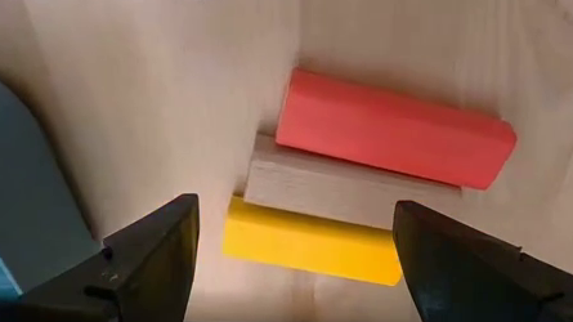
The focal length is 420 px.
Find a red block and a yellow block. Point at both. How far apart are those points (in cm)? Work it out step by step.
Red block: at (367, 125), depth: about 13.7 cm
Yellow block: at (276, 237), depth: about 16.7 cm
Gap in the image plane: about 5.2 cm
Depth gap = 16.7 - 13.7 = 3.0 cm
Straight-line distance = sqrt(gap in the image plane^2 + depth gap^2) = sqrt(5.2^2 + 3.0^2) = 6.0 cm
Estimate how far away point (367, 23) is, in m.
0.134
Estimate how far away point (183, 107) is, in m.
0.156
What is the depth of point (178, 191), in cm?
17.8
